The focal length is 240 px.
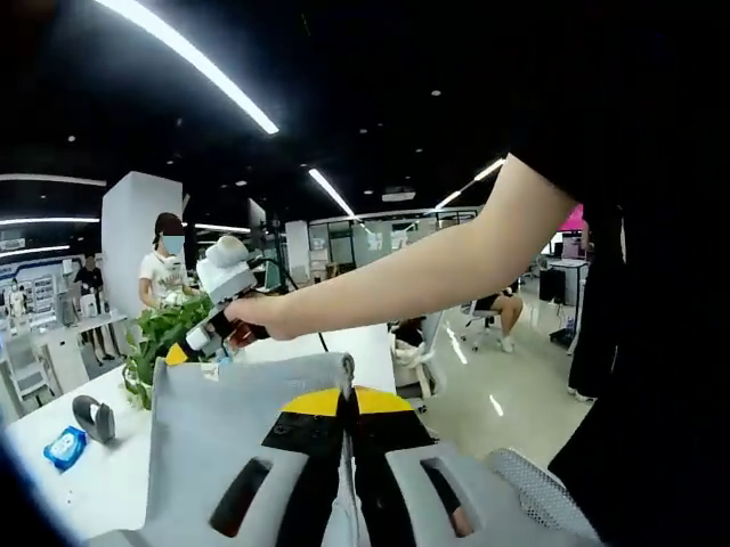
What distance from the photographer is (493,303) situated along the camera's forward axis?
2147mm

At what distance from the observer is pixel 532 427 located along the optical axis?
3.419 feet

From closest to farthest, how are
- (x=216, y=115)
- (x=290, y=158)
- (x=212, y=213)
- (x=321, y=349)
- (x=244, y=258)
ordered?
(x=244, y=258)
(x=321, y=349)
(x=216, y=115)
(x=290, y=158)
(x=212, y=213)

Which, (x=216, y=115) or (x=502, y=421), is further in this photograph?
(x=216, y=115)

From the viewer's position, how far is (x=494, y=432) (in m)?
1.135

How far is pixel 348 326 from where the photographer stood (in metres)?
0.264

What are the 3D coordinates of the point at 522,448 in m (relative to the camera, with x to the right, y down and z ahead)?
(1.012, 1.036, 0.913)

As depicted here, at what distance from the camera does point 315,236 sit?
5.301m

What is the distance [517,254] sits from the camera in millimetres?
199

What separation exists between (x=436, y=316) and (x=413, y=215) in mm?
4699

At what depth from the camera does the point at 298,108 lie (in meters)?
2.256

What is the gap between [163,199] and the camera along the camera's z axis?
2.562 meters

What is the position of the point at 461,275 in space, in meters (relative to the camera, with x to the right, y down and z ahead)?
(0.102, -0.002, 0.220)

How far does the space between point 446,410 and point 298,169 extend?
156.41 inches

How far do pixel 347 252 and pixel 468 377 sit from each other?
3853 millimetres

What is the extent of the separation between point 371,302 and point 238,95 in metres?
2.174

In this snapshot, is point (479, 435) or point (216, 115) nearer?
point (479, 435)
